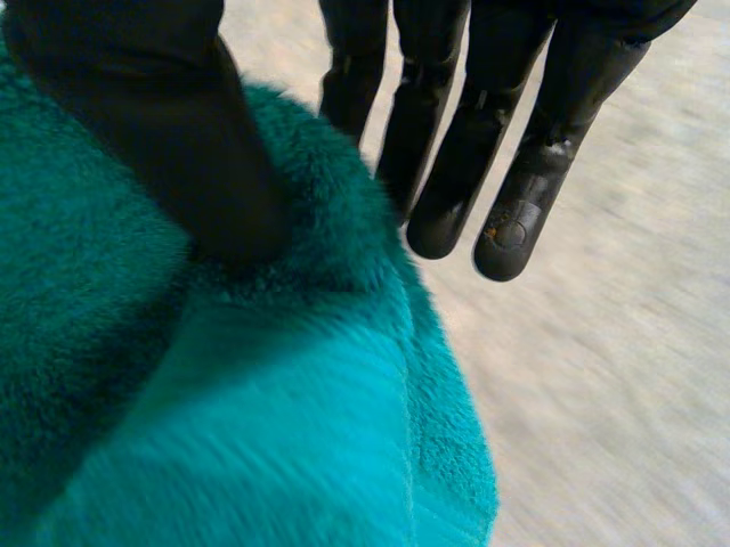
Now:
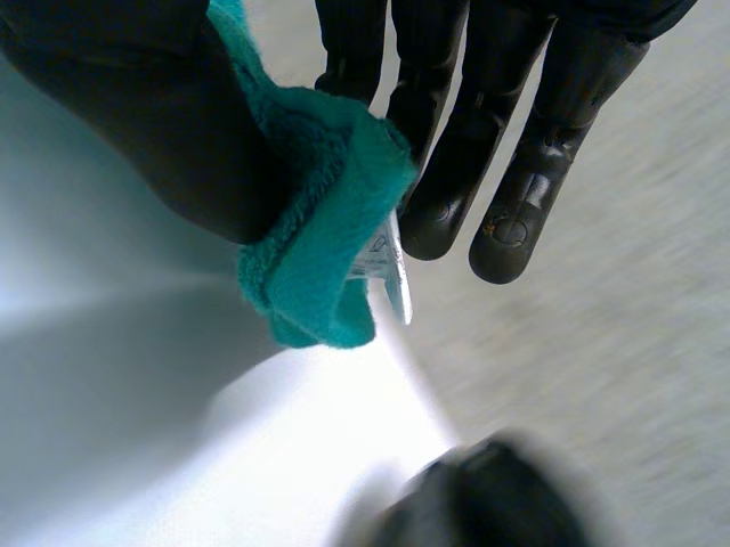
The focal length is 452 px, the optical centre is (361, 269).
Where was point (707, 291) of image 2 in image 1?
[705, 423]
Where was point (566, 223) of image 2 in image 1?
[561, 344]
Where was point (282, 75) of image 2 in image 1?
hidden
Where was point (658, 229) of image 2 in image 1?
[652, 357]
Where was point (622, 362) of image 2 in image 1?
[620, 490]
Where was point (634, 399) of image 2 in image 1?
[635, 531]
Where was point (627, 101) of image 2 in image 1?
[618, 234]
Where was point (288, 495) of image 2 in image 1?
out of view
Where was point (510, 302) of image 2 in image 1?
[507, 416]
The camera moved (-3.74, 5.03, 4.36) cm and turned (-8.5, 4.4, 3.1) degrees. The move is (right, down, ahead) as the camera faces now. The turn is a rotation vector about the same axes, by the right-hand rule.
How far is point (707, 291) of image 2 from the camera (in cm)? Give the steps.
Same point in image 1: (705, 423)
Lens distortion: small
With the camera's turn undone = (705, 423) rotated by (8.5, -4.4, -3.1) degrees = (648, 329)
Shift in x = 648 - 707 = -59 px
Pixels from centre = 648 - 361 = 287 px
Depth = (focal length * move right - pixels from centre * move ahead) / shift = (452 * (-3.74) - 287 * 4.36) / (-59) = (-1690.48 - 1251.32) / (-59) = -2941.8 / (-59) = 49.9 cm
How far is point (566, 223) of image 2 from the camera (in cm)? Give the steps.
Same point in image 1: (561, 344)
Lens distortion: small
With the camera's turn undone = (561, 344) rotated by (8.5, -4.4, -3.1) degrees = (521, 266)
Shift in x = 521 - 566 = -45 px
Pixels from centre = 521 - 361 = 160 px
Depth = (focal length * move right - pixels from centre * move ahead) / shift = (452 * (-3.74) - 160 * 4.36) / (-45) = (-1690.48 - 697.6) / (-45) = -2388.08 / (-45) = 53.1 cm
